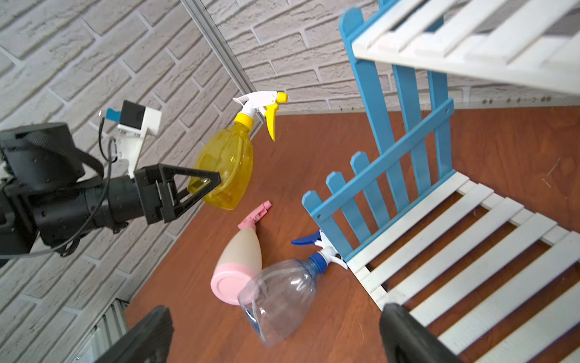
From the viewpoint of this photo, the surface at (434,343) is 2.8 in away.
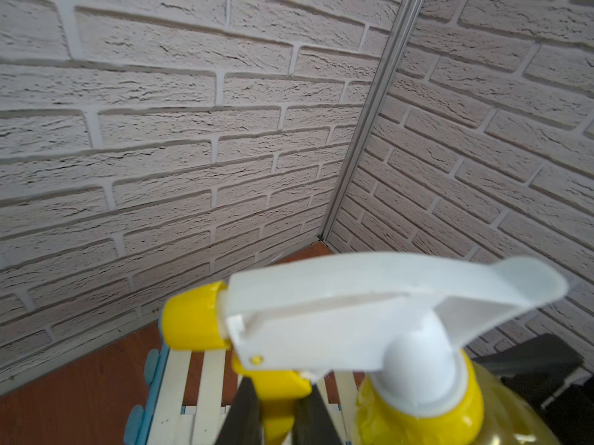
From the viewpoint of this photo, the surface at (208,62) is 13.3 in away.
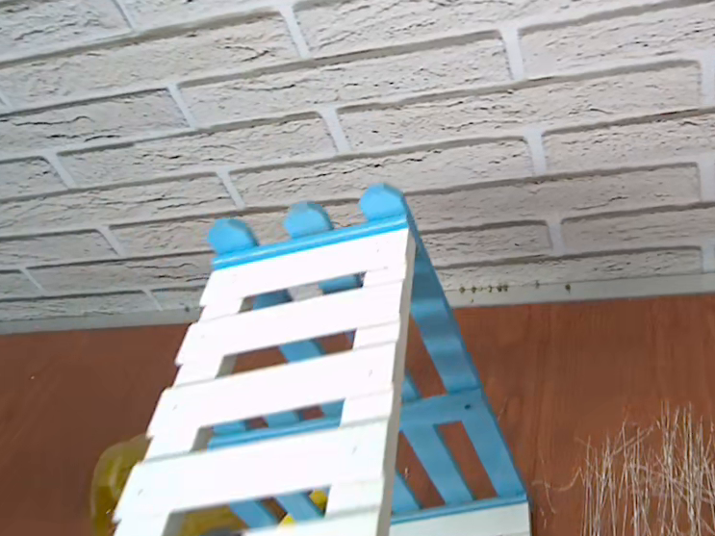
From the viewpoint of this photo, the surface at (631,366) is 21.1 in away.
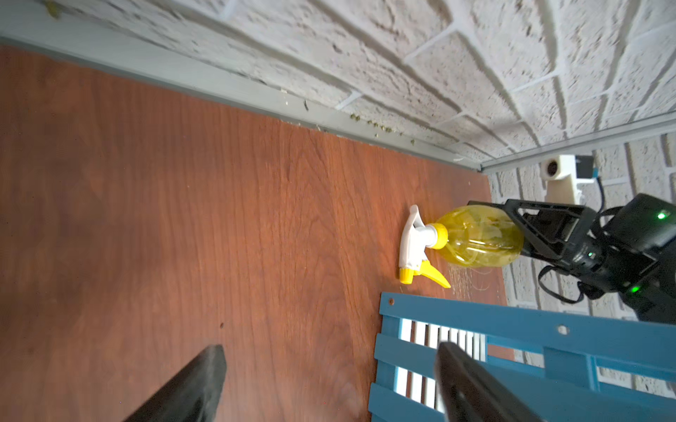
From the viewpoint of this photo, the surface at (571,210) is 11.6 in away.
